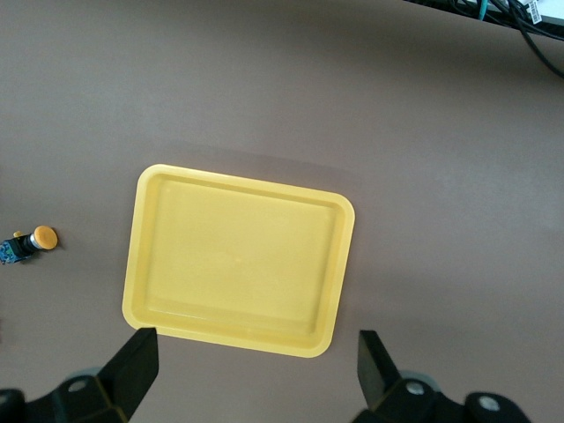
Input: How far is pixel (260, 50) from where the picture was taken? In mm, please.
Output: 522 mm from the camera.
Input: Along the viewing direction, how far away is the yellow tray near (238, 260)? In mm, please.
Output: It's about 551 mm away.
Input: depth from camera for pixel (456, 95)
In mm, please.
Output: Maybe 528 mm.
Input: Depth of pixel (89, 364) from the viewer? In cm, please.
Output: Its depth is about 56.9 cm.
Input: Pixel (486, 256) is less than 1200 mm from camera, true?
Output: yes
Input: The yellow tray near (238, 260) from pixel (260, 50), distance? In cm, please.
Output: Somewhere around 32.9 cm.
